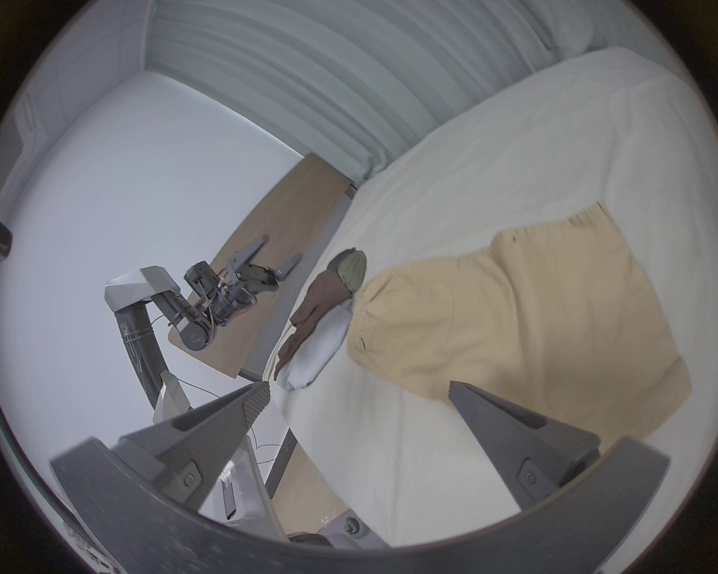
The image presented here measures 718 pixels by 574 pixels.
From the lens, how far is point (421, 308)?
30.7 cm

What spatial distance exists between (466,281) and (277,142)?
1.612 meters

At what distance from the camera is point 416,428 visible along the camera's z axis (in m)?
0.217

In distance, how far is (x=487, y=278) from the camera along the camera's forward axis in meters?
0.235

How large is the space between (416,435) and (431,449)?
0.029 m

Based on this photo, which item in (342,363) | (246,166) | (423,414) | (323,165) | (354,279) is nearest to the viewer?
(423,414)

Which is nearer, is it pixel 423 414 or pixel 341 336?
pixel 423 414

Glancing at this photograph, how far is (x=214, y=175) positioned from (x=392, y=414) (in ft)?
4.739

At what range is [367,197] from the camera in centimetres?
104.0

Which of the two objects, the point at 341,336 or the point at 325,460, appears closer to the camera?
the point at 325,460

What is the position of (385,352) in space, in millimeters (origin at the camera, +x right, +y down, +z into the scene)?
(42, 101, 294)

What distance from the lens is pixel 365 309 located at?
399 mm

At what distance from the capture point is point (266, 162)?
1.118 m

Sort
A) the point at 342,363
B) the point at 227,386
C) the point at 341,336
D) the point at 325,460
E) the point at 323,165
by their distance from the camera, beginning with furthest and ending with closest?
1. the point at 323,165
2. the point at 227,386
3. the point at 341,336
4. the point at 342,363
5. the point at 325,460

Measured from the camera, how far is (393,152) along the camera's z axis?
1.096 m

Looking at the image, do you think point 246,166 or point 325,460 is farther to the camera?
point 246,166

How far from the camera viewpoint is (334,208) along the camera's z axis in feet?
4.213

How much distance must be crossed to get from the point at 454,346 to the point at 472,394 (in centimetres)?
17.6

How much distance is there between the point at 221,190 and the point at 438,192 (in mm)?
1186

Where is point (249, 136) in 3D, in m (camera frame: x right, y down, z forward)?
(-0.782, -1.084, 1.062)

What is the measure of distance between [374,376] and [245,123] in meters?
1.793

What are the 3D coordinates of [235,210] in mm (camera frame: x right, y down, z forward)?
(-720, -451, 980)

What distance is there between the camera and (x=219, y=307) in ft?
1.040
